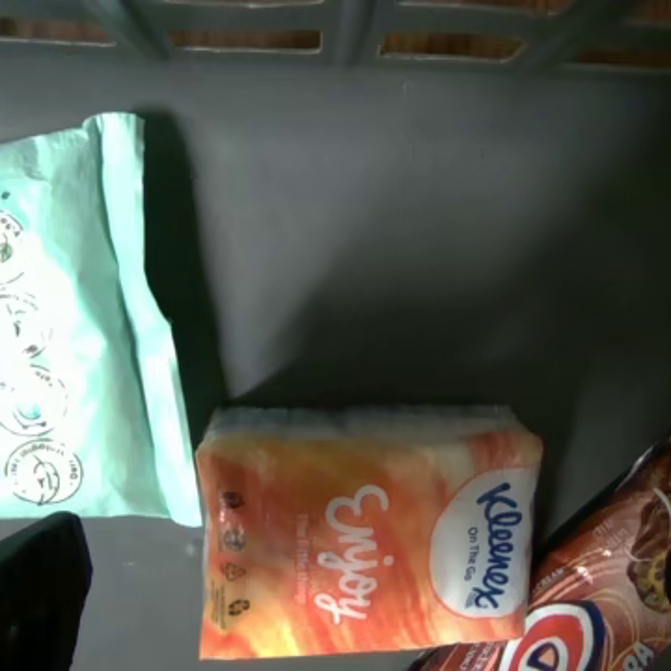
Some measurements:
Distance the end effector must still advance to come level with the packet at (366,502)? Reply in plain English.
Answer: Around 2.5 cm forward.
